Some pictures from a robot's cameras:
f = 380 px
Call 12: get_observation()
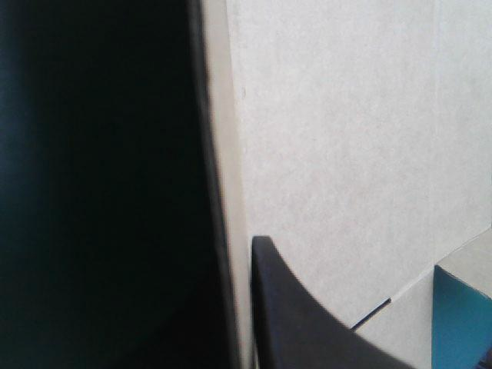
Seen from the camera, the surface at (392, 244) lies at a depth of 25 centimetres.
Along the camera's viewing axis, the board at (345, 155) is 21 centimetres out.
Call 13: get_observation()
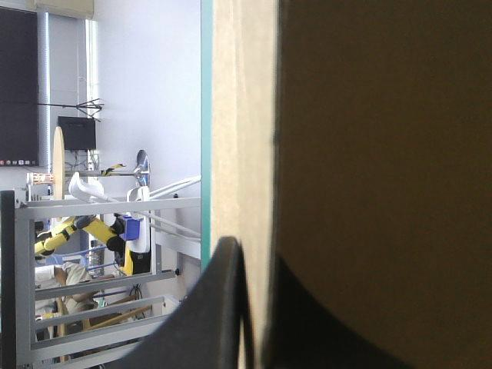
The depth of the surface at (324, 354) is 6 centimetres.
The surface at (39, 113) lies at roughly 427 centimetres from the camera.
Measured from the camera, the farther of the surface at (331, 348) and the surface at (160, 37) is the surface at (160, 37).
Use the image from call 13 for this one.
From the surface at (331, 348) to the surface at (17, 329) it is 138 centimetres.
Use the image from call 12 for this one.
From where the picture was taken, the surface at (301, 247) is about 20 centimetres away.
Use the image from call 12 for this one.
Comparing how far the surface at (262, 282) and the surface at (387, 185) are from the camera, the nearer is the surface at (262, 282).
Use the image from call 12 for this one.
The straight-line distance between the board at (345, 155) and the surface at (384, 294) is 11 centimetres.
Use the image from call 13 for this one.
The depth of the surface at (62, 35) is 420 centimetres.
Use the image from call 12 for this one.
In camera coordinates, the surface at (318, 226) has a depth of 21 centimetres.
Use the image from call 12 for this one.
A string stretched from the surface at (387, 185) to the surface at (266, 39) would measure 13 centimetres.
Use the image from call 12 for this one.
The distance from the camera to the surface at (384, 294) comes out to 25 centimetres.
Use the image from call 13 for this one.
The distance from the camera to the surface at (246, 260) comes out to 11 centimetres.
